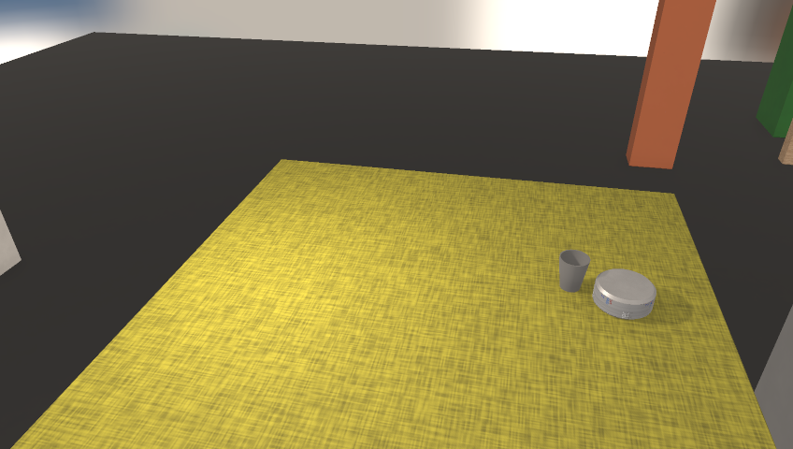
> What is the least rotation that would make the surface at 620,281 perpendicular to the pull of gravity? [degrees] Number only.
0
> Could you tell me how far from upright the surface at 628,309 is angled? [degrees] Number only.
1
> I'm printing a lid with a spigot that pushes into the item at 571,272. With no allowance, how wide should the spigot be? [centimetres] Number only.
4
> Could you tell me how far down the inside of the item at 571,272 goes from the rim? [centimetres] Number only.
5
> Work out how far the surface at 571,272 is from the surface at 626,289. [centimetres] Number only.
8
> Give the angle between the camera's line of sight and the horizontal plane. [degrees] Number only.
31
